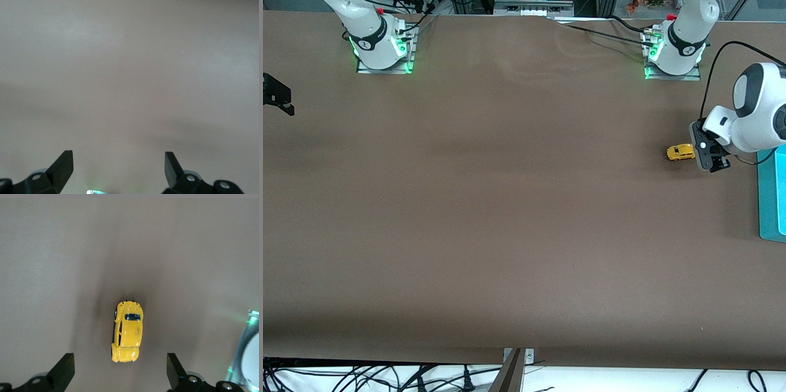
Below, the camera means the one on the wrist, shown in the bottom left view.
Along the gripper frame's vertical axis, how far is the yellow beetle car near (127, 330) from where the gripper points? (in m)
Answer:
up by 0.005
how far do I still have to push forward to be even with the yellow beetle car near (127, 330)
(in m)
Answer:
0.073
